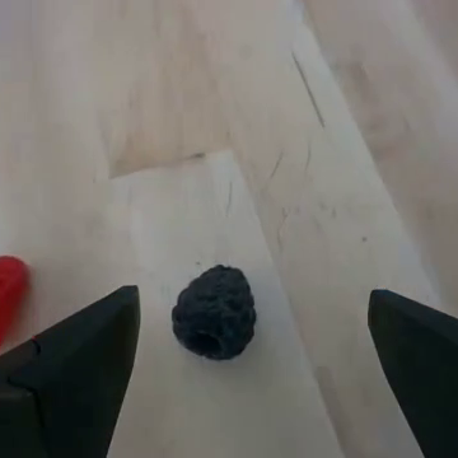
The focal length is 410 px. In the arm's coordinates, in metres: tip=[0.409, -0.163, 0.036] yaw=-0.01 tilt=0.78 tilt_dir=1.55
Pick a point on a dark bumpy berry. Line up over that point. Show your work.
Dark bumpy berry: pixel (213, 312)
Going straight down, the gripper lands at: (255, 306)
Error right in the image ≈ -0.012 m
Error up in the image ≈ -0.002 m
Image right, in the arm's axes = (cos(yaw), sin(yaw)) = (cos(-0.01), sin(-0.01)) = (1.000, -0.010)
Image up, in the arm's axes = (-sin(yaw), cos(yaw)) = (0.010, 1.000)
Move = error right × image right + error up × image up = -0.012 × (1.000, -0.010) + (-0.002) × (0.010, 1.000) = (-0.012, -0.002) m
Target = tip + move = (0.409, -0.163) + (-0.012, -0.002) = (0.397, -0.165) m
Distance to move = √((-0.012)² + (-0.002)²) = 0.012 m
Lined up to begin with (within 0.02 m)? 0.012 < 0.02, so yes
